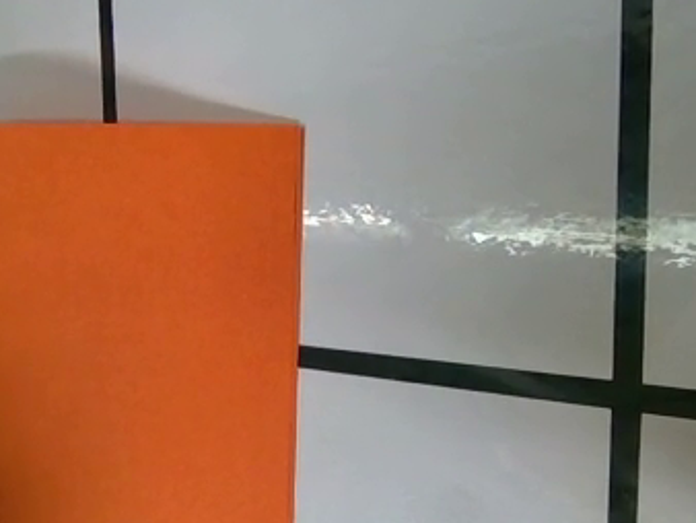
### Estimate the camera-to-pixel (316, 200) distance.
The camera is 5.3 in from pixel (316, 200).

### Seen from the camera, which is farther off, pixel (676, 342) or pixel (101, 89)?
Farther: pixel (101, 89)

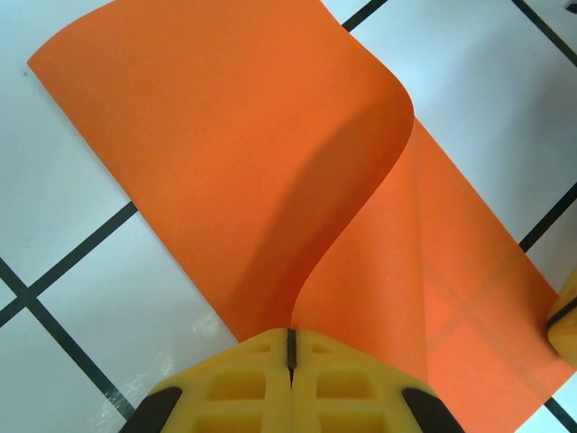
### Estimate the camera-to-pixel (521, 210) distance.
The camera is 5.0 in from pixel (521, 210).

